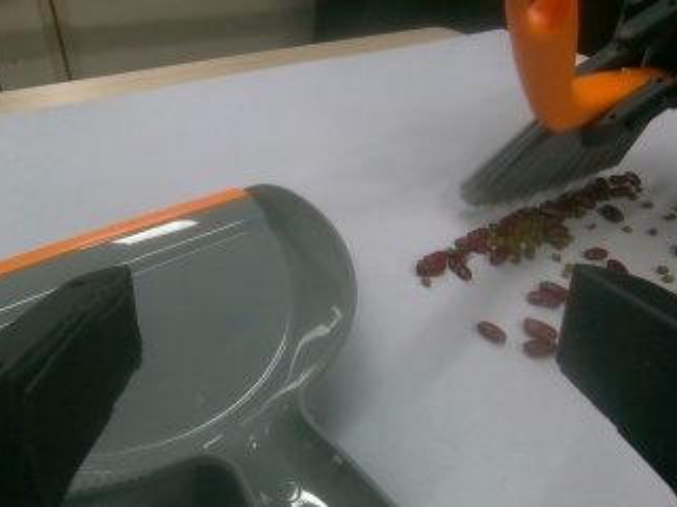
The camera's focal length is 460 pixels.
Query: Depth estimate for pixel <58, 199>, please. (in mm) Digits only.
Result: 244
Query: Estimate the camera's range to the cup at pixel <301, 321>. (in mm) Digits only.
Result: can't see any cup
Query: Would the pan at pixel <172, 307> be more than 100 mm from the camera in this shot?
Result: yes
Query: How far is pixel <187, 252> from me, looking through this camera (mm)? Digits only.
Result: 221
